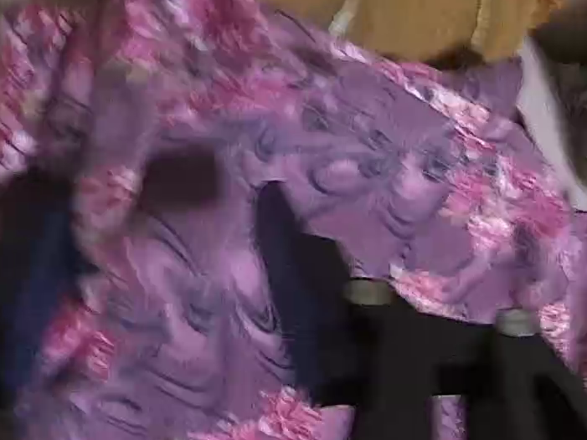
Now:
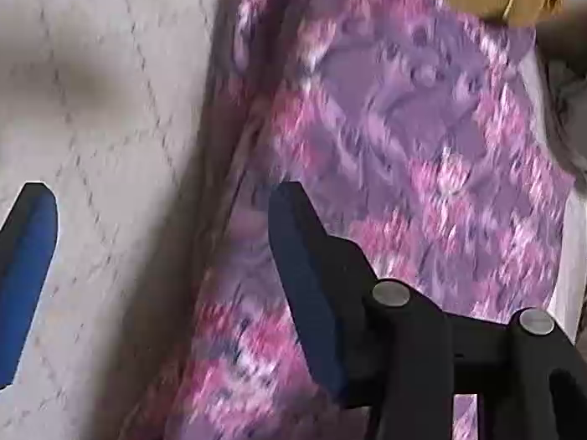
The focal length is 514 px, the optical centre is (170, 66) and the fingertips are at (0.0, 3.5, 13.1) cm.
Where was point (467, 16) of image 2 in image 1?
[401, 65]
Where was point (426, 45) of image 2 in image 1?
[330, 128]
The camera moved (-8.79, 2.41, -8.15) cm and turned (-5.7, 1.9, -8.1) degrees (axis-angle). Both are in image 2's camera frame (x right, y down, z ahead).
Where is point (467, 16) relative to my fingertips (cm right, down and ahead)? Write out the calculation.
Same point in image 1: (401, 65)
Lens distortion: too large to triangulate
Estimated depth ≈ 24.5 cm
Right of the camera ≈ 16.2 cm
Down from the camera ≈ -2.7 cm
Offset = (right, down, depth) - fingertips = (16.2, -2.7, 24.5) - (0.0, 3.5, 13.1) = (16.2, -6.2, 11.4) cm
Is that point where the fingertips would close? no
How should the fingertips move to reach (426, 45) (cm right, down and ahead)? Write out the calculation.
Same point in image 1: (330, 128)
Lens distortion: too large to triangulate
Estimated depth ≈ 22.7 cm
Right of the camera ≈ 12.4 cm
Down from the camera ≈ -1.0 cm
Offset = (right, down, depth) - fingertips = (12.4, -1.0, 22.7) - (0.0, 3.5, 13.1) = (12.4, -4.5, 9.6) cm
Is that point where the fingertips would close? no
